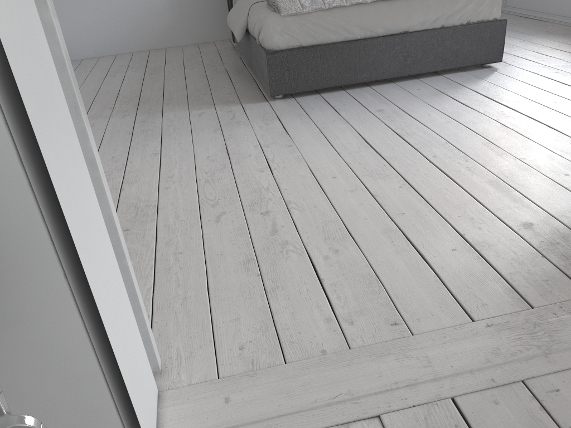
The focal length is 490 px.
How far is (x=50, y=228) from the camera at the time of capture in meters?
0.75

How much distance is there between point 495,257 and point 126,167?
5.83 feet

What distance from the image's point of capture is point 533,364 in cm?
118

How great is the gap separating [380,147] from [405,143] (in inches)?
5.1

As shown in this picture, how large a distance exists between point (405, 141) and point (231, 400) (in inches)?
66.7

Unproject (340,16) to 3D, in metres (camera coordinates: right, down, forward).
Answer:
(0.34, -1.21, 3.06)

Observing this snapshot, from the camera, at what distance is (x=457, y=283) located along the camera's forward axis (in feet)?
4.82

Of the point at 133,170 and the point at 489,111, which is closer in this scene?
the point at 133,170

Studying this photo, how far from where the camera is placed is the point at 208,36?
211 inches

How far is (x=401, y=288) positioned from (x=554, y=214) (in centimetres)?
70

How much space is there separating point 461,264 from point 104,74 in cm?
391

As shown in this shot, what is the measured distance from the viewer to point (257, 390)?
1.19 m

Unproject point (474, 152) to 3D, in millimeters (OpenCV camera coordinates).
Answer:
(866, -271, 2261)

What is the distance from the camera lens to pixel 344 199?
1989 mm

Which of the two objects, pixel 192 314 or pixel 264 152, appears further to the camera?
pixel 264 152

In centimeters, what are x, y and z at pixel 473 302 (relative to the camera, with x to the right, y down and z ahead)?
(53, 25, 139)

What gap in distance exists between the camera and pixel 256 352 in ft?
4.28

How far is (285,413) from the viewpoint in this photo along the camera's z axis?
3.68 ft

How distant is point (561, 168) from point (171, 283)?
1632mm

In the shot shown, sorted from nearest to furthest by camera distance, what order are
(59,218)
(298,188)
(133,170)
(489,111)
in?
(59,218), (298,188), (133,170), (489,111)

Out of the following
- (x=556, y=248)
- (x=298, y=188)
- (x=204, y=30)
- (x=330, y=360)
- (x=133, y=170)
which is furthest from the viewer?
(x=204, y=30)

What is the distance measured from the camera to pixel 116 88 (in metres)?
3.95

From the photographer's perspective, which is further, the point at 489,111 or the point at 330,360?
the point at 489,111
